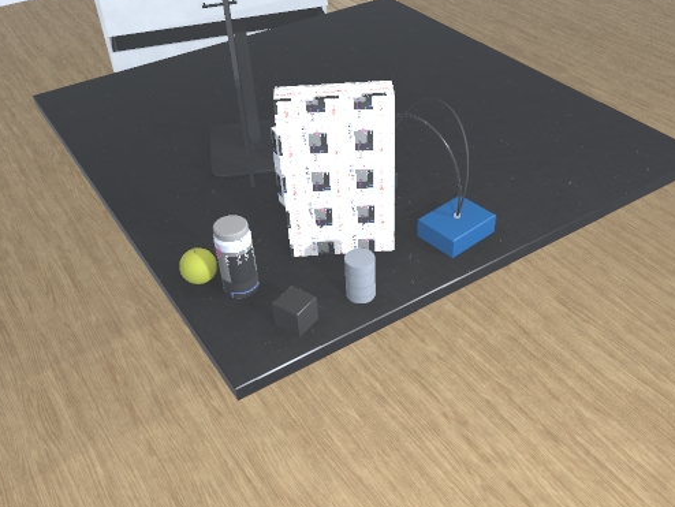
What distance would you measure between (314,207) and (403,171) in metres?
0.340

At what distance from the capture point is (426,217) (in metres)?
1.323

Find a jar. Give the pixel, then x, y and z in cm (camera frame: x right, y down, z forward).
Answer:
(235, 256), at (-16.7, 0.5, 117.2)

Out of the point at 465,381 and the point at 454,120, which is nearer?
the point at 454,120

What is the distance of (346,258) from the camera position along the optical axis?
118.2cm

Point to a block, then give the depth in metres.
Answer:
(295, 310), 1.135 metres

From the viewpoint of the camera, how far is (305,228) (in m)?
1.279

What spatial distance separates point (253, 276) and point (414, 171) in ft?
1.576

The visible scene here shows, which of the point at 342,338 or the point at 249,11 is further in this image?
the point at 249,11

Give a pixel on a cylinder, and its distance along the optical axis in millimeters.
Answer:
(360,275), 1174 millimeters

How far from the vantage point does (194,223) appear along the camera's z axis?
4.640 ft

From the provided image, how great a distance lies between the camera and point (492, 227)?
1335 millimetres

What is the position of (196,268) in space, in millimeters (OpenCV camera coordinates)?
(-243, 26, 1234)

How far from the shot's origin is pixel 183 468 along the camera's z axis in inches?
79.71

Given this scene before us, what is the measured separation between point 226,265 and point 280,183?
0.933ft

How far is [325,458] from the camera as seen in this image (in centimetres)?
202.5

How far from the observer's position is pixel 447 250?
4.246ft

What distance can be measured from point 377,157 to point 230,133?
57.6cm

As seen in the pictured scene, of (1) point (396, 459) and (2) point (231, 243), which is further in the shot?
(1) point (396, 459)

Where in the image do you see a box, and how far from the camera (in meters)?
(338, 166), 1.199 meters

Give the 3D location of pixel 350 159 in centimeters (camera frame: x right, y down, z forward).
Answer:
(2.2, -15.7, 119.1)
